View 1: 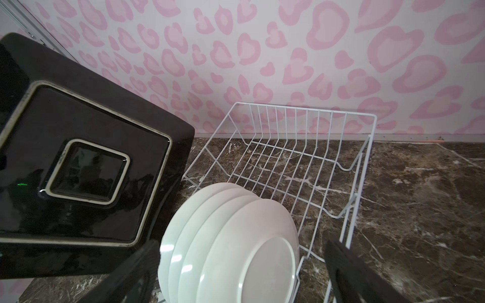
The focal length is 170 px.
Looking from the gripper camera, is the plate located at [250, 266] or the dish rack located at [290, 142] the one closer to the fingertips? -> the plate
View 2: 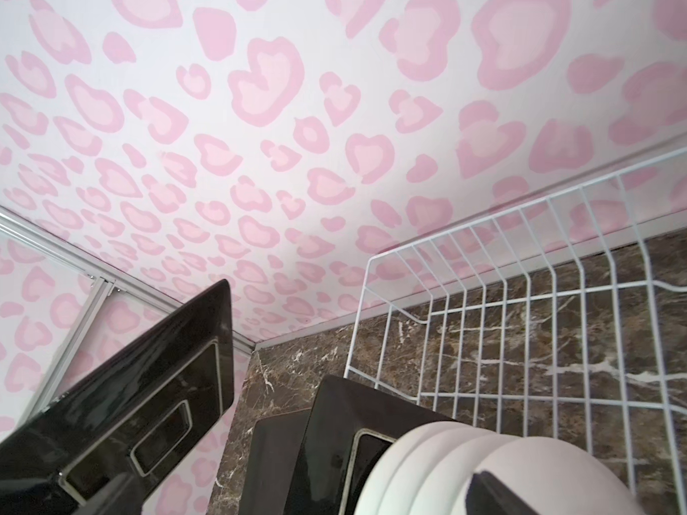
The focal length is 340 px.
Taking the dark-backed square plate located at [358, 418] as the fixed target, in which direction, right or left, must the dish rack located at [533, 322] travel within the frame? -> left
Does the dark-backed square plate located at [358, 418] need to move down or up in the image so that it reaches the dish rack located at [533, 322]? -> up
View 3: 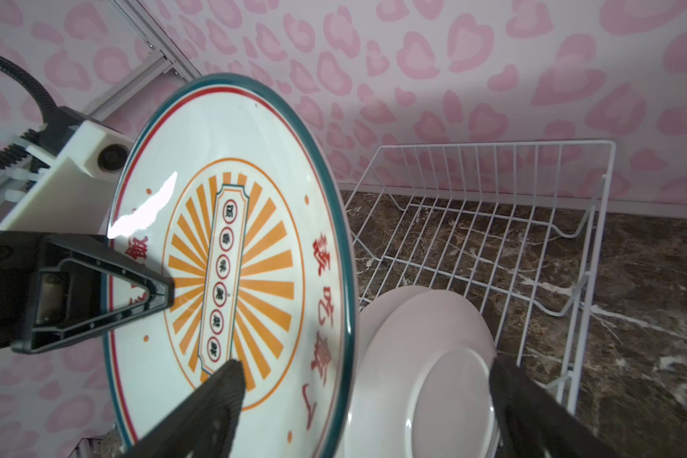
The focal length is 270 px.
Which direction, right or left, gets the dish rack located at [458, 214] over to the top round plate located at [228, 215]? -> left
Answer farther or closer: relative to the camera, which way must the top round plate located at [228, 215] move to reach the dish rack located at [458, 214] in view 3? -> farther
